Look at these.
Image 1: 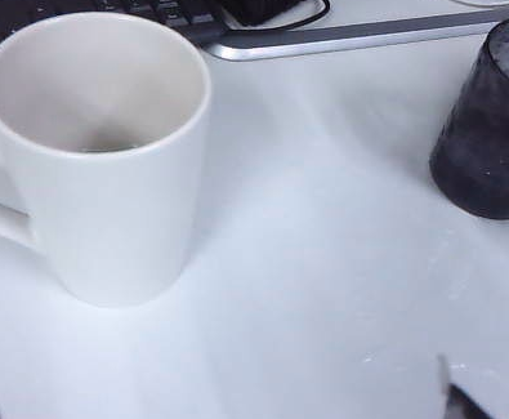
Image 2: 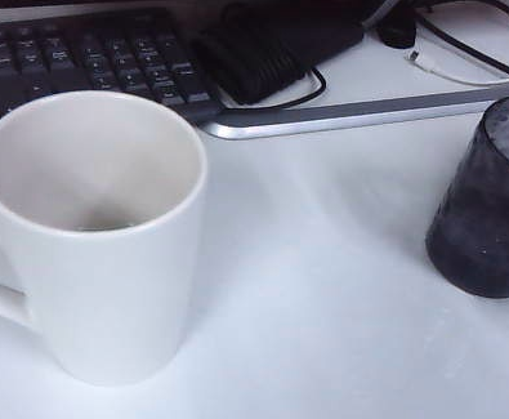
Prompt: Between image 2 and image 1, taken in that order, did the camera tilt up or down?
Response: down

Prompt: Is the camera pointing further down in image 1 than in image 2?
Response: yes

